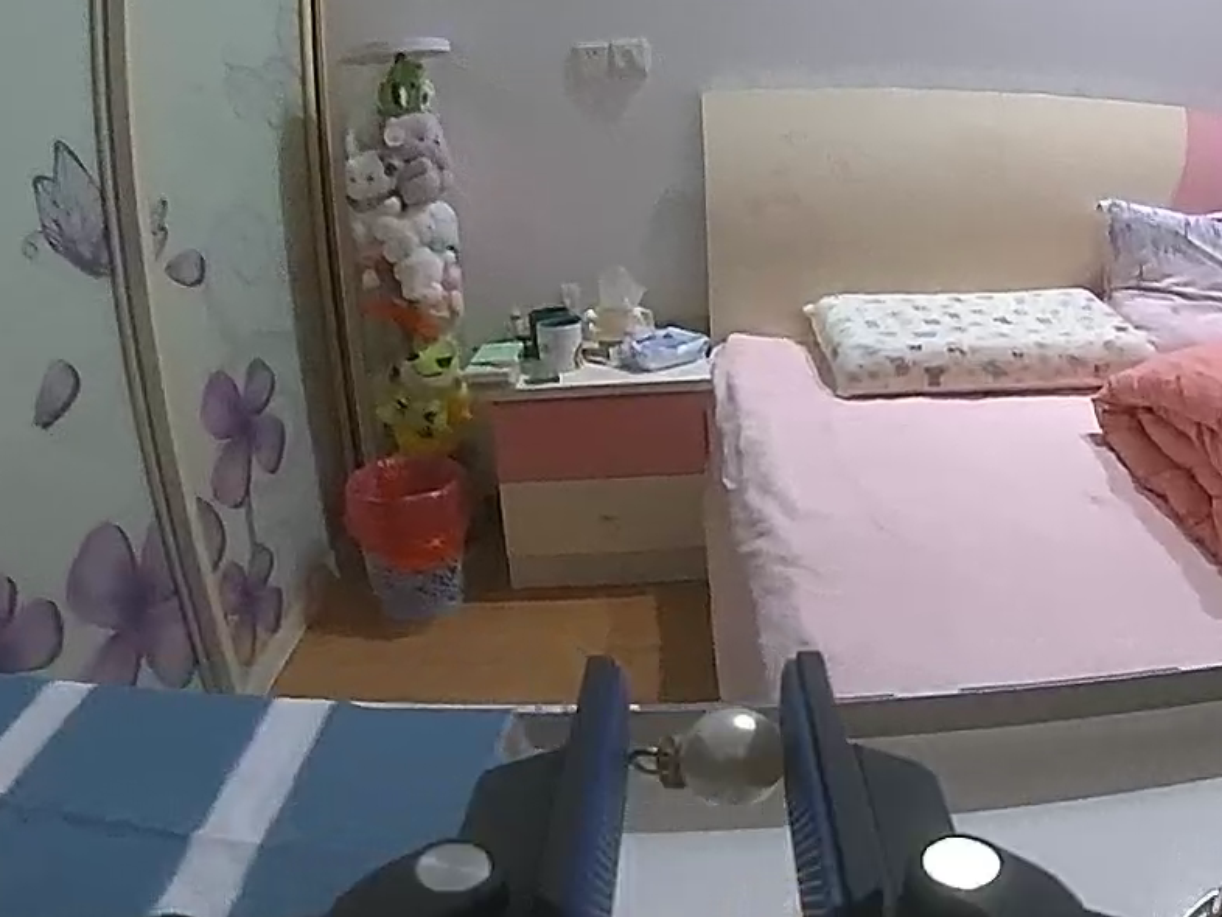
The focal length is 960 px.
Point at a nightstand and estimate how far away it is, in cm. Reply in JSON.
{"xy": [600, 459], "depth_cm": 190.9}
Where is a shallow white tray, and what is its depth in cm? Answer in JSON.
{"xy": [1145, 788], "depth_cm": 30.0}
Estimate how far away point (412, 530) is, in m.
1.828
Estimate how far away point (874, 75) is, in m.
2.026
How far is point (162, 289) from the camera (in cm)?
133.0
